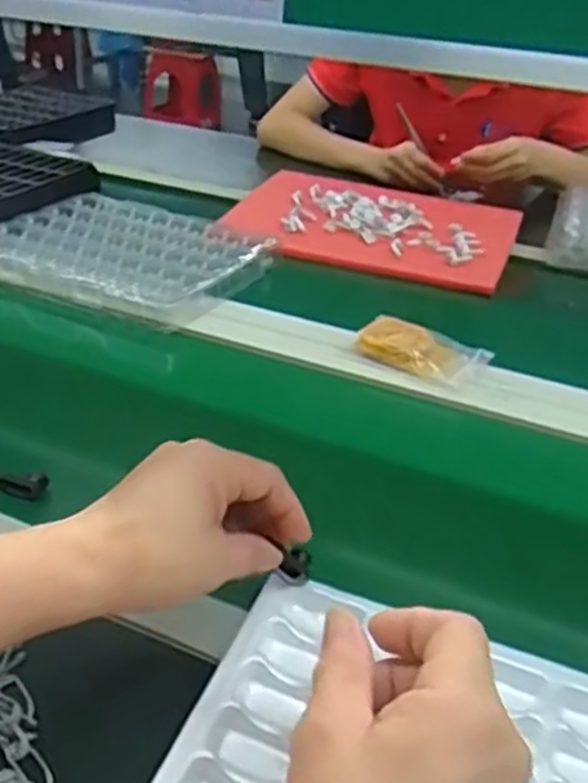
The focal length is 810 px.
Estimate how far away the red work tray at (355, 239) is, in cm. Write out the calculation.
Endpoints: (224, 213), (508, 261)
True size ≈ 37.1 cm
Size in pixels = √((508 − 224)² + (261 − 213)²) = 288 px
Depth = focal length × true size ÷ size in pixels = 810 × 37.1 ÷ 288 = 104.3 cm
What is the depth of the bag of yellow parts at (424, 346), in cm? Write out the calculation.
Endpoints: (360, 329), (475, 372)
True size ≈ 11.4 cm
Size in pixels = √((475 − 360)² + (372 − 329)²) = 123 px
Depth = focal length × true size ÷ size in pixels = 810 × 11.4 ÷ 123 = 75.1 cm
